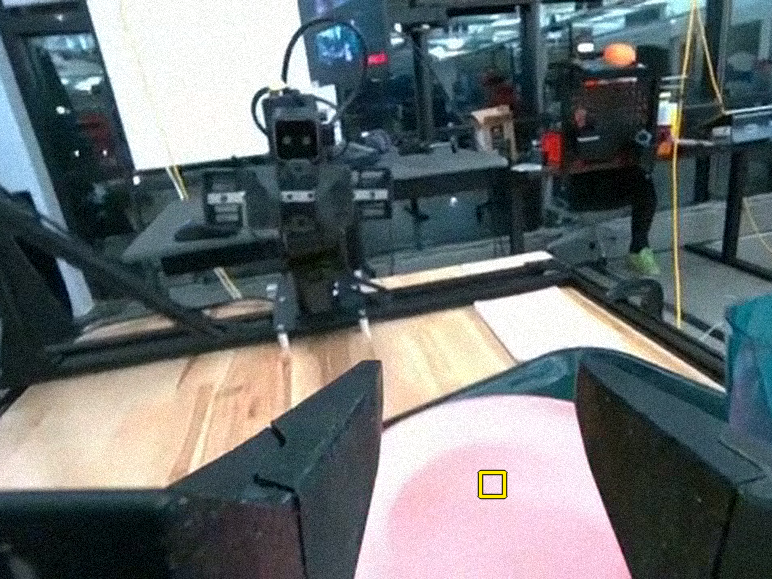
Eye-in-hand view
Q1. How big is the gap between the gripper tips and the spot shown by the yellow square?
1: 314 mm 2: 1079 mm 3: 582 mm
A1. 1

